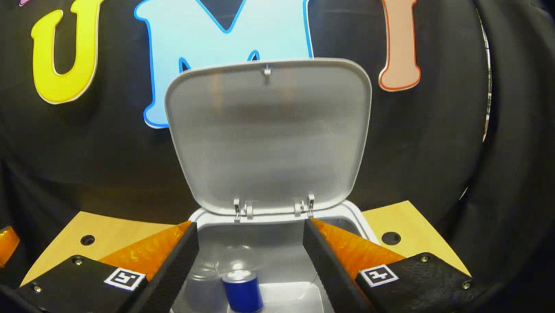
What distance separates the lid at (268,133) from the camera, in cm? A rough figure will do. 20 cm
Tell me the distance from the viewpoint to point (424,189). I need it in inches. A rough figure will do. 24 in
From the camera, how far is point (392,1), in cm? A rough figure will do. 32 cm
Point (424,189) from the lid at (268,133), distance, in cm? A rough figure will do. 66 cm
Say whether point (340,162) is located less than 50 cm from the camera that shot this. yep
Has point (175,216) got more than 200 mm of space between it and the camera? yep
